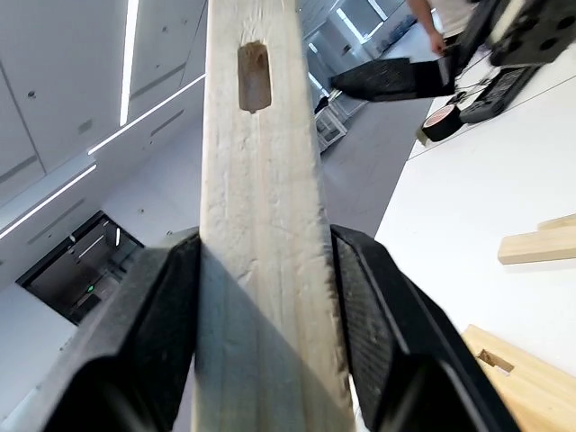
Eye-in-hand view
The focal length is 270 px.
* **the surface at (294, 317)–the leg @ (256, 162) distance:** 4.8 centimetres
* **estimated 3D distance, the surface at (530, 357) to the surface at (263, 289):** 25.9 centimetres
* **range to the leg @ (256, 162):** 8.6 centimetres
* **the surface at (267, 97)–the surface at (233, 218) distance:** 5.0 centimetres
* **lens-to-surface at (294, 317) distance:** 7.0 centimetres
